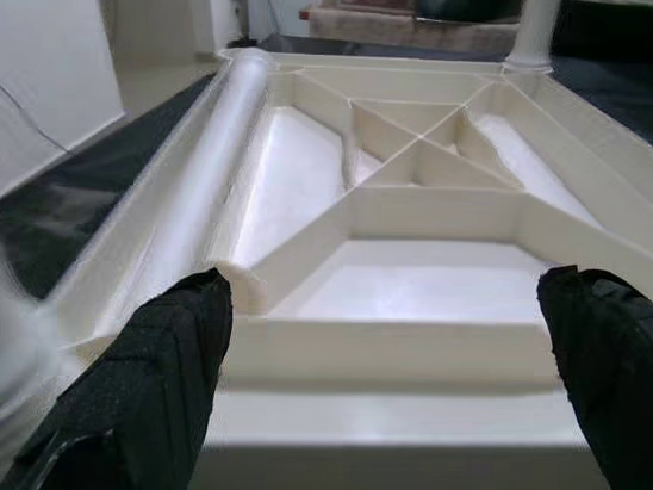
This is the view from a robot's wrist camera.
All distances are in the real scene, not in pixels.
point-to-point distance the point at (427,258)–the point at (87,206)	0.226 m
range to the point at (427,258)	0.267 m
the point at (535,48) distance to camera	0.510 m
the point at (87,206)/the point at (131,409) farther from lens	The point at (87,206)
the point at (367,284) distance from lens	0.246 m
